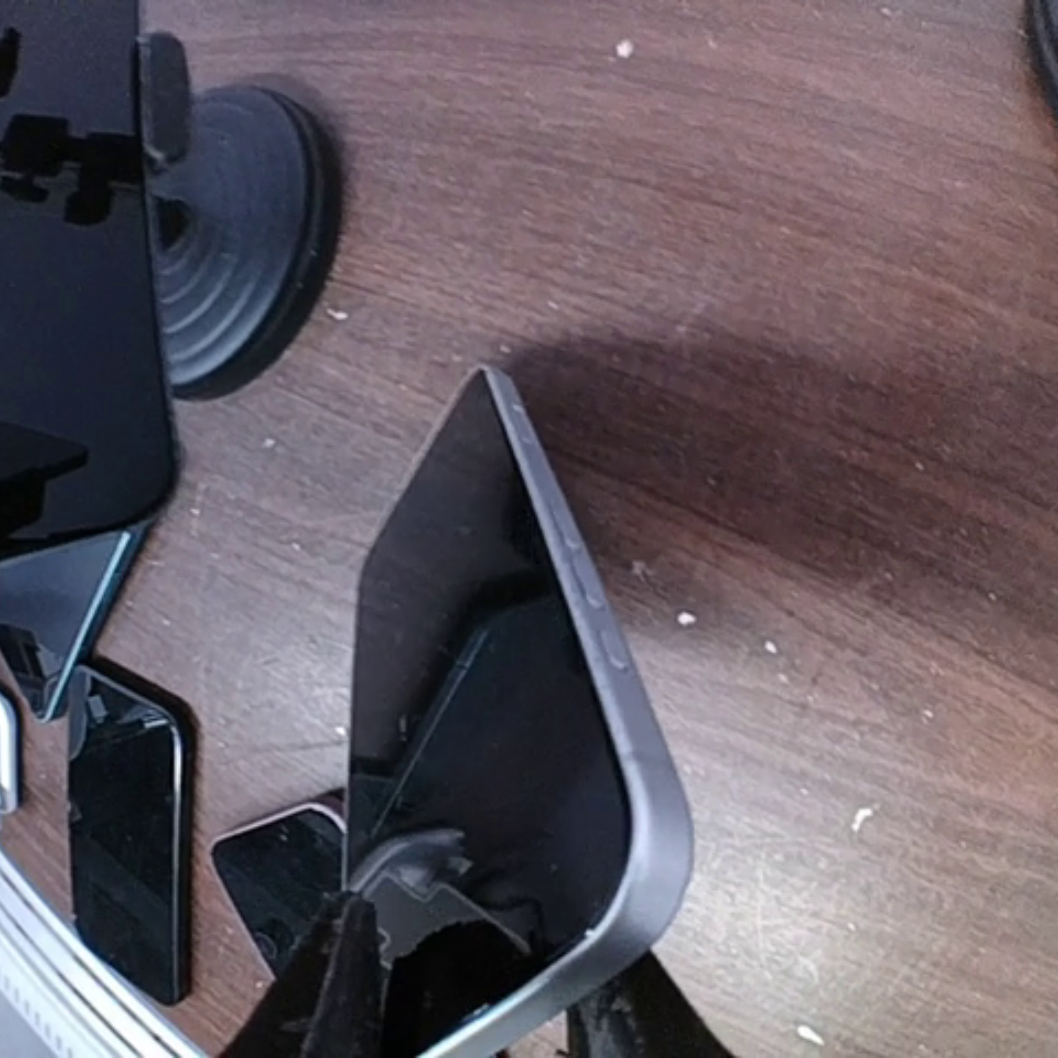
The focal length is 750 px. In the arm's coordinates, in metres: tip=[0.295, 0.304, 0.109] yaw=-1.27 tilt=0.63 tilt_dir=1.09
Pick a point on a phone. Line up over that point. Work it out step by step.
Phone: at (503, 728)
Spot straight below the gripper: (469, 923)
Offset right in the picture ≈ 0.002 m
Offset up in the picture ≈ 0.027 m
Picture right, in the arm's axes = (cos(yaw), sin(yaw)) = (cos(-1.27), sin(-1.27)) = (0.296, -0.955)
Picture up, in the arm's axes = (-sin(yaw), cos(yaw)) = (0.955, 0.296)
Move = offset right × picture right + offset up × picture up = 0.002 × (0.296, -0.955) + 0.027 × (0.955, 0.296) = (0.026, 0.006) m
Goal = tip + move = (0.295, 0.304) + (0.026, 0.006) = (0.321, 0.310) m
Distance to move = √(0.026² + 0.006²) = 0.027 m
Lined up before the move (within 0.02 m)? 0.027 ≥ 0.02, so no
